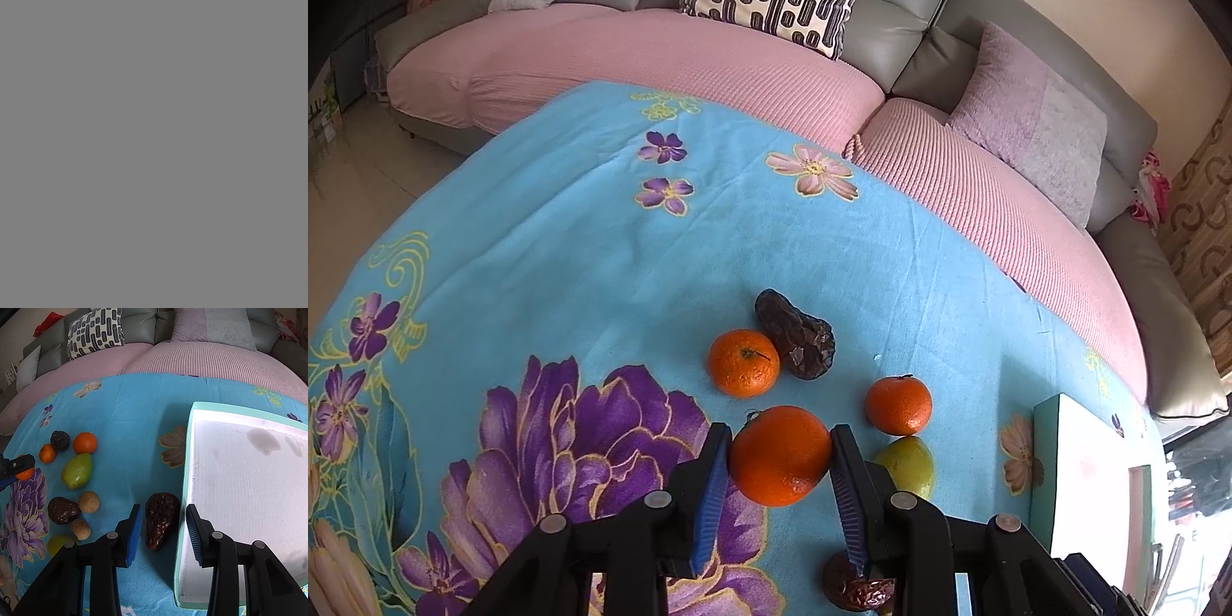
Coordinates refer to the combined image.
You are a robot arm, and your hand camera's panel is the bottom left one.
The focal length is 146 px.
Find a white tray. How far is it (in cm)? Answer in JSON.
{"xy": [185, 496], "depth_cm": 12.7}
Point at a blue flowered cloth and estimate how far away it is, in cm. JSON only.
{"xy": [121, 421], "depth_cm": 22.1}
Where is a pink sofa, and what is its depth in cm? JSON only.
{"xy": [187, 362], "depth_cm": 32.6}
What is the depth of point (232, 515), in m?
0.136
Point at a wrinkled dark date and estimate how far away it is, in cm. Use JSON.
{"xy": [161, 519], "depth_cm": 11.7}
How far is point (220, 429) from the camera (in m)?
0.191
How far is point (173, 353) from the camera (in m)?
0.369
